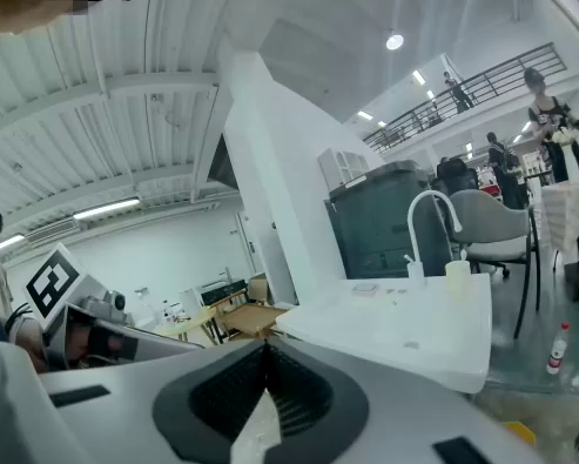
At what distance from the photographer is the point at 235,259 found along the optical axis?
4073 mm

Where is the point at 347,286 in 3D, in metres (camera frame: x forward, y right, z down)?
(0.815, 0.282, 0.256)

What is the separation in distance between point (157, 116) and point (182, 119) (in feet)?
0.99

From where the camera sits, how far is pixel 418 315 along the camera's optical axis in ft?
1.37

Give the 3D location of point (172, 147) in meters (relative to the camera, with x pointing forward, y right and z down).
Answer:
(2.195, -1.692, -1.300)

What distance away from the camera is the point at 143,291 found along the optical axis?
301.1 centimetres

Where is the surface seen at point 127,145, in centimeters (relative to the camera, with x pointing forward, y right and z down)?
(165.9, -203.9, -120.0)

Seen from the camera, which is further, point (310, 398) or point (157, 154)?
point (157, 154)

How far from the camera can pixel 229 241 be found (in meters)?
4.10

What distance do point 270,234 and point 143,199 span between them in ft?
9.83

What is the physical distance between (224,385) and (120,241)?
477.8cm

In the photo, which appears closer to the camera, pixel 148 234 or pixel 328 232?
pixel 328 232

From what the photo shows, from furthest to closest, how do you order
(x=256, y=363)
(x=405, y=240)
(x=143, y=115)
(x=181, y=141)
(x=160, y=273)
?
(x=160, y=273)
(x=181, y=141)
(x=143, y=115)
(x=405, y=240)
(x=256, y=363)

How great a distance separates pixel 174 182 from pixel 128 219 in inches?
60.74

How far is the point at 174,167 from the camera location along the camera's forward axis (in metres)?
2.60

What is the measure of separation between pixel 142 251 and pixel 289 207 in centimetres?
400.3

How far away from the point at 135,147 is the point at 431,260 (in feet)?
10.52

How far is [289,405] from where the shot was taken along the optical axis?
67 mm

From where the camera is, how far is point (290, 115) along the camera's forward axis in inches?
40.67

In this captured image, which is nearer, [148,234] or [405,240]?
[405,240]

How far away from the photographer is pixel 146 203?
3207 millimetres

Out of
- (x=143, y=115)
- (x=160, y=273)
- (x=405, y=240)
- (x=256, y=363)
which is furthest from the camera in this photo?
(x=160, y=273)

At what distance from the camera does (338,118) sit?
117.72 inches
